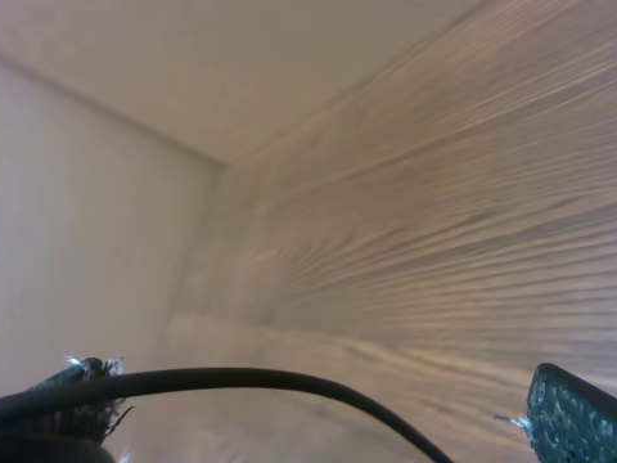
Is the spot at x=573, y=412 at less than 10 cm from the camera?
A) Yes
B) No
A)
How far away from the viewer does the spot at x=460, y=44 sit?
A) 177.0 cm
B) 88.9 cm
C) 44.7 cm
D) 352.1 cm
C)
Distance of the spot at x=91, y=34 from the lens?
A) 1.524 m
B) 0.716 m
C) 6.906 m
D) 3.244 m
B)
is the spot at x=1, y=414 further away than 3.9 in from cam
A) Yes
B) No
B)
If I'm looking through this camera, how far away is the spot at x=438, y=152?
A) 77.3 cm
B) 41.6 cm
B)
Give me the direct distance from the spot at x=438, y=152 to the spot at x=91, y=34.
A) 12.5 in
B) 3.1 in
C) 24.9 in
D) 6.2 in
C)
